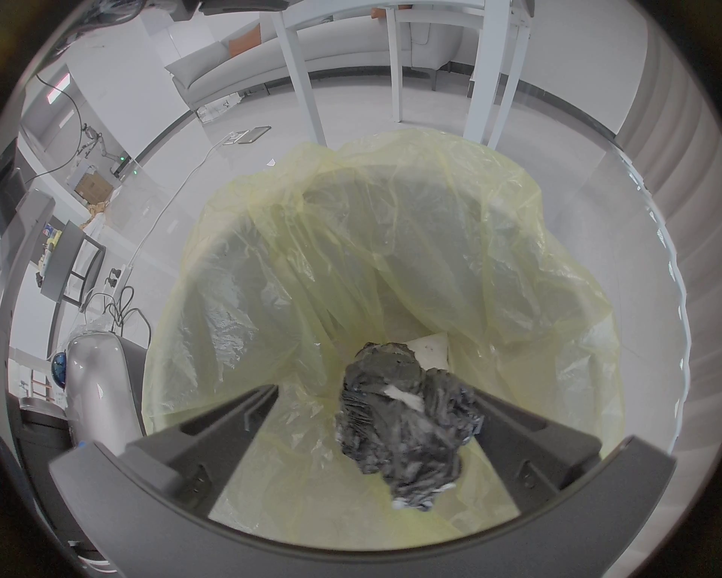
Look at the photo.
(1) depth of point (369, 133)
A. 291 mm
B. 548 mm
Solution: B
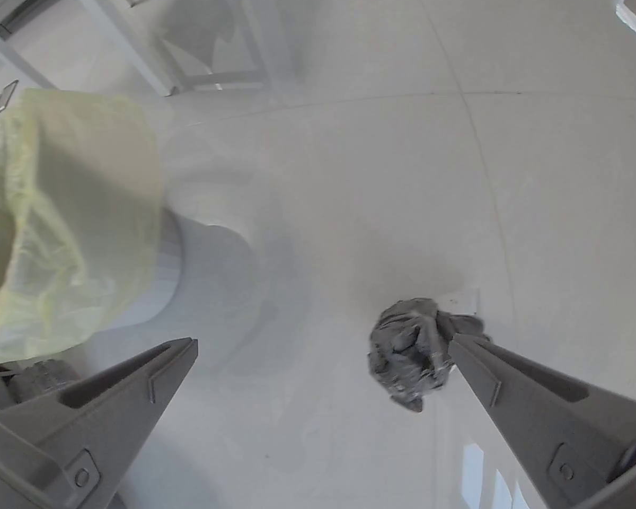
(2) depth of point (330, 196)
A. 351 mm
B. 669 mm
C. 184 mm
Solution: A
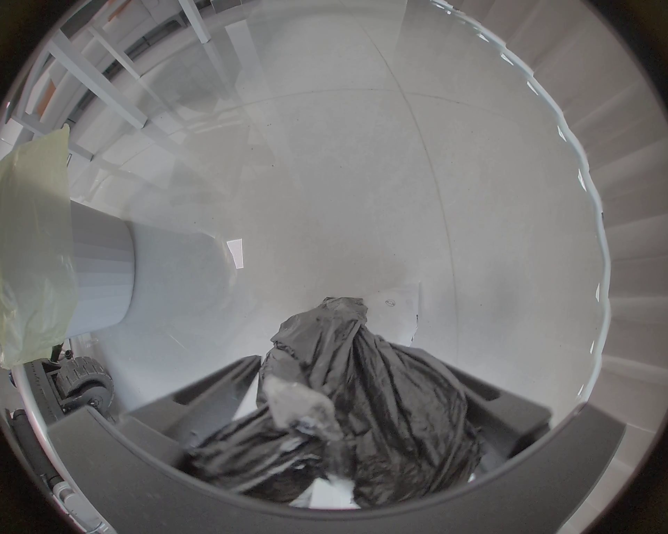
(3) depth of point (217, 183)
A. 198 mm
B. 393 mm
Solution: A
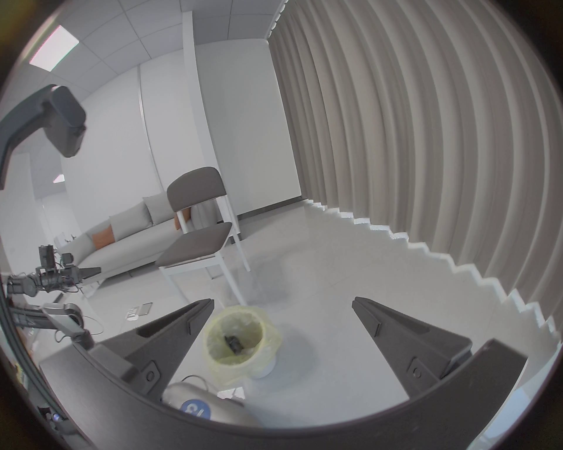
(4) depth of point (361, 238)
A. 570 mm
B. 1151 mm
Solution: B
